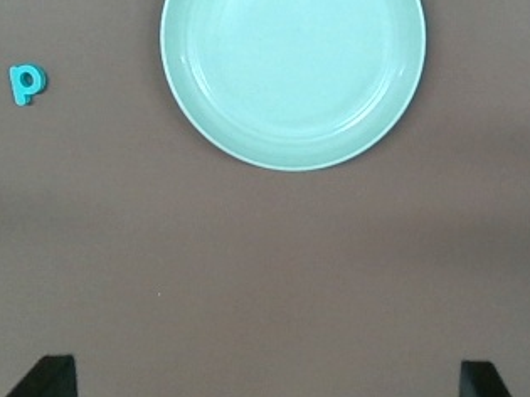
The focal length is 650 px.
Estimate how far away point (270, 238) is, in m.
0.554
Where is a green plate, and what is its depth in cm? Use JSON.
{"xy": [293, 37], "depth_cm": 50.9}
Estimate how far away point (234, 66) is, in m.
0.513
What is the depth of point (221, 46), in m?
0.510
